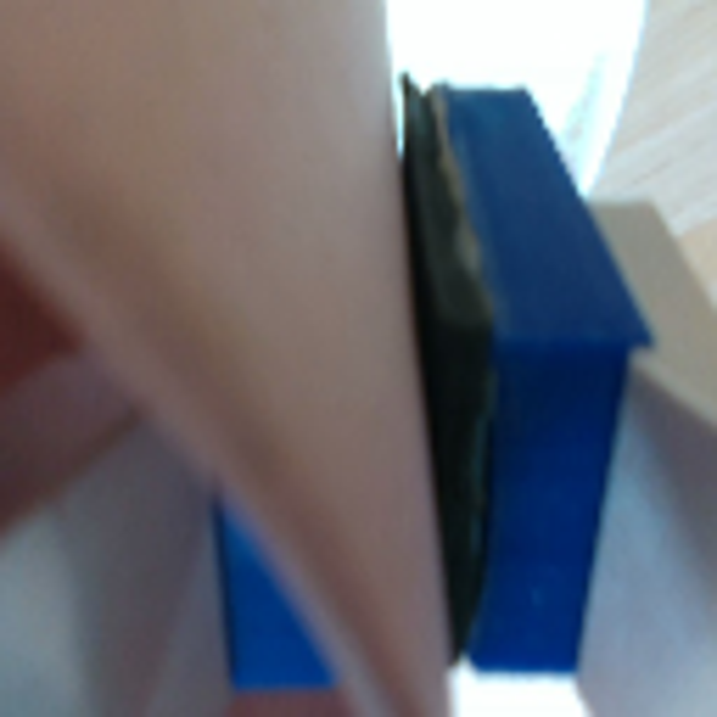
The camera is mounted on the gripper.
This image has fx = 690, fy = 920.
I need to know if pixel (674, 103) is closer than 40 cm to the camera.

Yes

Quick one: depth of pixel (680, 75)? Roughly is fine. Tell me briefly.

Pixel (680, 75) sits 23 cm from the camera.

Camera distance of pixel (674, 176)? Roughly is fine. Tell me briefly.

In camera coordinates, pixel (674, 176) has a depth of 24 cm.

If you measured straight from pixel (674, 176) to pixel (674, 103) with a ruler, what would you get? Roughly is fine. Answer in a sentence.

The vector from pixel (674, 176) to pixel (674, 103) has a length of 2 cm.

